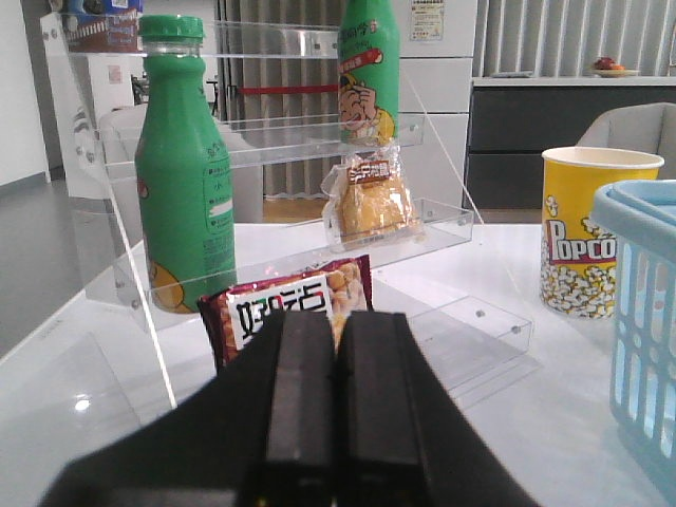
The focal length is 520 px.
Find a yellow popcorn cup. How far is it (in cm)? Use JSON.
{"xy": [578, 250], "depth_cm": 56.6}
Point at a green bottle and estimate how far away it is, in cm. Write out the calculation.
Pixel: (182, 153)
Edges: (137, 167), (228, 158)
Apparent size = sqrt((228 - 137)^2 + (167 - 158)^2) = 91 px
True size ≈ 6.2 cm
Depth = focal length * true size / apparent size = 520 * 6.2 / 91 = 35.4 cm
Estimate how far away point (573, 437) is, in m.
0.405
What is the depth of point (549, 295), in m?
0.610
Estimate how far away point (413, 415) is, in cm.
8.0
